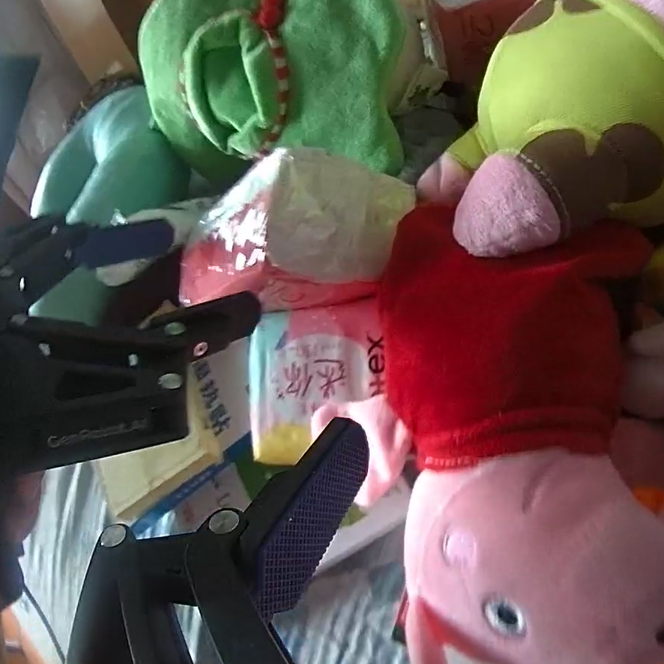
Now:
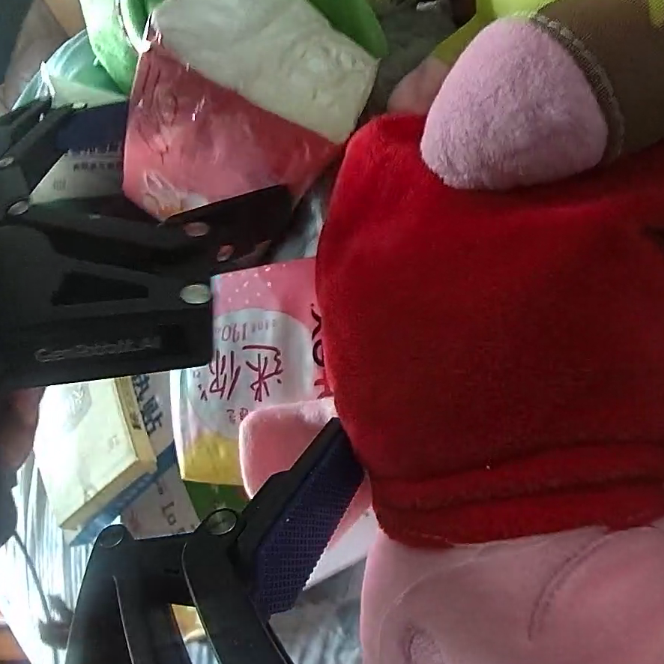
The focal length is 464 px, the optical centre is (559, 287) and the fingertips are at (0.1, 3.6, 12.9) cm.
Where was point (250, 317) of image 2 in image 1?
[319, 340]
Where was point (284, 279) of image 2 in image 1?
[345, 314]
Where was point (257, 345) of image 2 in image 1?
[325, 359]
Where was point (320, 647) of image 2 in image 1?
[351, 609]
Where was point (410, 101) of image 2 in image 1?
[433, 190]
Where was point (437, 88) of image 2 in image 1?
[457, 189]
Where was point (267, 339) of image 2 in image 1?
[334, 355]
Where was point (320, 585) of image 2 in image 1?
[353, 556]
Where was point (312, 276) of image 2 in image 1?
[372, 311]
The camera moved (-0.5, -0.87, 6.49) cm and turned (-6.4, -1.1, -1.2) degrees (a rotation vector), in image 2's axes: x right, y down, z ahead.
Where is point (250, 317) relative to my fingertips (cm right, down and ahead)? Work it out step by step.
Same point in image 1: (319, 340)
Lens distortion: too large to triangulate
Depth by eye ≈ 11.9 cm
Right of the camera ≈ -9.4 cm
Down from the camera ≈ 0.9 cm
Offset = (right, down, depth) − fingertips = (-9.4, 0.9, 11.9) − (0.1, 3.6, 12.9) = (-9.5, -2.7, -1.0) cm
Between the fingers? no
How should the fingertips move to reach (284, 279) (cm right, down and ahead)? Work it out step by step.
Same point in image 1: (345, 314)
Lens distortion: too large to triangulate
Depth by eye ≈ 12.2 cm
Right of the camera ≈ -8.3 cm
Down from the camera ≈ -0.2 cm
Offset = (right, down, depth) − fingertips = (-8.3, -0.2, 12.2) − (0.1, 3.6, 12.9) = (-8.4, -3.8, -0.7) cm
Between the fingers? no
